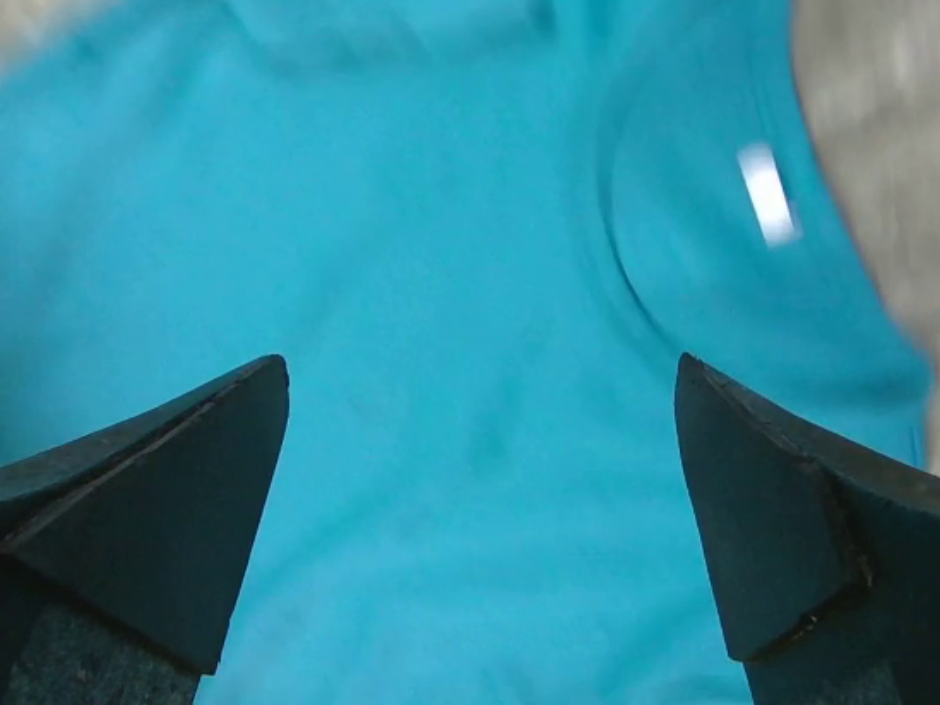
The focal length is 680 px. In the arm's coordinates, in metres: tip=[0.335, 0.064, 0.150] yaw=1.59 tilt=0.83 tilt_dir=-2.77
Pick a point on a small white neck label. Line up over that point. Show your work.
Small white neck label: at (779, 225)
Where the gripper would land: (612, 301)
Error right in the picture: about 0.063 m
Error up in the picture: about 0.031 m
Picture right, in the arm's axes = (cos(yaw), sin(yaw)) = (cos(1.59), sin(1.59)) = (-0.019, 1.000)
Picture up, in the arm's axes = (-sin(yaw), cos(yaw)) = (-1.000, -0.019)
Move = error right * picture right + error up * picture up = 0.063 * (-0.019, 1.000) + 0.031 * (-1.000, -0.019) = (-0.032, 0.062) m
Goal = tip + move = (0.335, 0.064) + (-0.032, 0.062) = (0.303, 0.126) m
Distance to move = sqrt((-0.032)^2 + 0.062^2) = 0.070 m
Already lined up (within 0.02 m)? 0.070 >= 0.02, so no
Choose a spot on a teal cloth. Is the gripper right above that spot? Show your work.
Teal cloth: at (410, 141)
Where the gripper would land: (612, 301)
Error right in the picture: about -0.090 m
Error up in the picture: about 0.068 m
Picture right, in the arm's axes = (cos(yaw), sin(yaw)) = (cos(1.59), sin(1.59)) = (-0.019, 1.000)
Picture up, in the arm's axes = (-sin(yaw), cos(yaw)) = (-1.000, -0.019)
Move = error right * picture right + error up * picture up = -0.090 * (-0.019, 1.000) + 0.068 * (-1.000, -0.019) = (-0.066, -0.091) m
Goal = tip + move = (0.335, 0.064) + (-0.066, -0.091) = (0.269, -0.027) m
Distance to move = sqrt((-0.066)^2 + (-0.091)^2) = 0.112 m
Lined up (within 0.02 m)? 0.112 >= 0.02, so no
